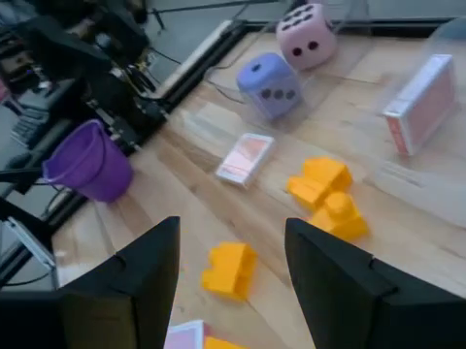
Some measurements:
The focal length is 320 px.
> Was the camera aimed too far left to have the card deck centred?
Yes.
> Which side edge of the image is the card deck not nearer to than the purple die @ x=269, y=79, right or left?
Left.
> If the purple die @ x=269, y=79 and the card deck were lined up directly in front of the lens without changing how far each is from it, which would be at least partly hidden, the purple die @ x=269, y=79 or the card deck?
The purple die.
